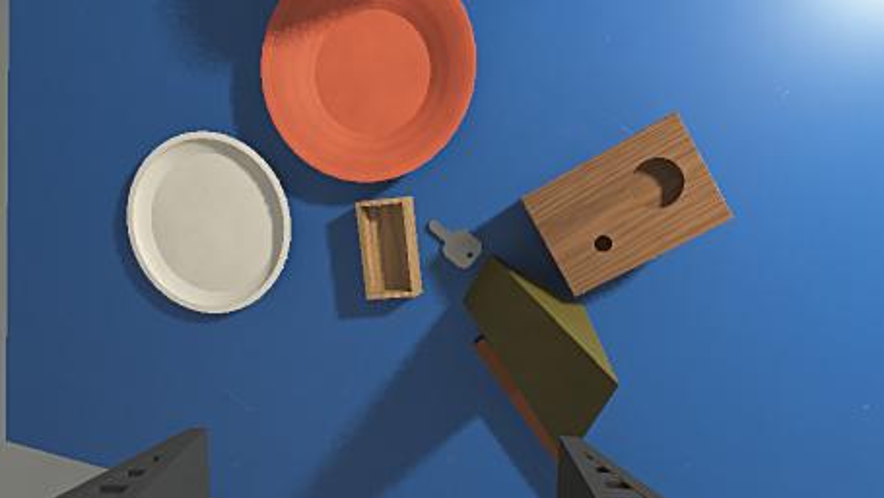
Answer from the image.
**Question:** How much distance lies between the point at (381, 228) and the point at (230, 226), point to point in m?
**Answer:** 0.122

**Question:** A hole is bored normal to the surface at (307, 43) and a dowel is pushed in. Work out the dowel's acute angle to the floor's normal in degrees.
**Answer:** 28

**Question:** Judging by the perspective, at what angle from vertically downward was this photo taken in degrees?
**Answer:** 11

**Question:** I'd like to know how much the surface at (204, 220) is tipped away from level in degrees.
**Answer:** 0

